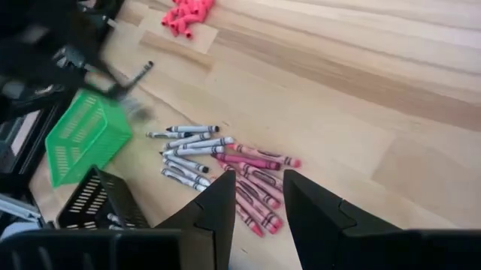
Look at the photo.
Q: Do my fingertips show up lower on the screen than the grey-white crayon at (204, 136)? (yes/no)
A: Yes
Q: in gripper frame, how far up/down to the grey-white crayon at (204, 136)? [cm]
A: Down: 5.5 cm
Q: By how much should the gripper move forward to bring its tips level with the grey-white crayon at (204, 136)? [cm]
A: 20.2 cm
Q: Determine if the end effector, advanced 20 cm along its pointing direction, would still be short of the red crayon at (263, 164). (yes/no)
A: No
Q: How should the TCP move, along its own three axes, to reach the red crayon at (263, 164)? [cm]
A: Right: 1.6 cm, then down: 6.5 cm, then forward: 14.1 cm
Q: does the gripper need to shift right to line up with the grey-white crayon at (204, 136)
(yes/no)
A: No
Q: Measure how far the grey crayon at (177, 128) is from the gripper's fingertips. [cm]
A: 25.9 cm
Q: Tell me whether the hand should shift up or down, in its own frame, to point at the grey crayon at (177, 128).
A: Down
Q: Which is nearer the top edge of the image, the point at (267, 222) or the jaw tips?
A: The jaw tips
